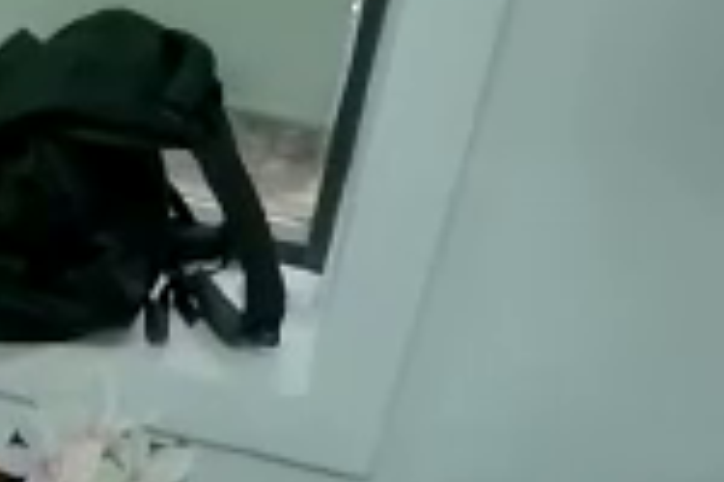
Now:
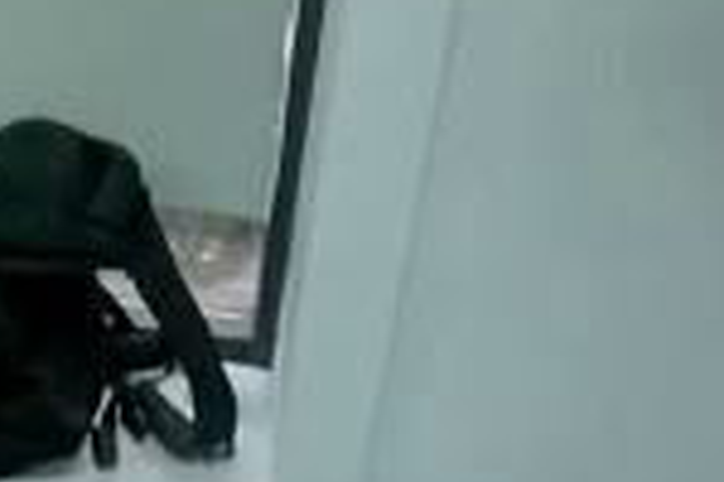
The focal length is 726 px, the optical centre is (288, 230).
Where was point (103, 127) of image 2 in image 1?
[181, 22]
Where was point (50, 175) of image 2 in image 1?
[129, 61]
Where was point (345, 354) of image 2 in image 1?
[391, 268]
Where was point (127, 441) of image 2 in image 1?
[179, 323]
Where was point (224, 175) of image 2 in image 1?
[292, 84]
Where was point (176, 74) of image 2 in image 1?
out of view
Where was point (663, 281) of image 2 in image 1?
[708, 218]
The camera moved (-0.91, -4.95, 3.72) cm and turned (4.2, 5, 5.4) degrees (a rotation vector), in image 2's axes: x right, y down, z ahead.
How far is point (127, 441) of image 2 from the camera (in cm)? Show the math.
Match in image 1: (179, 323)
Lens distortion: too large to triangulate
Estimated depth ≈ 82.4 cm
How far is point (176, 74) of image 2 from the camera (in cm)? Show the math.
Match in image 1: out of view, so can't triangulate
Estimated depth ≈ 82.3 cm
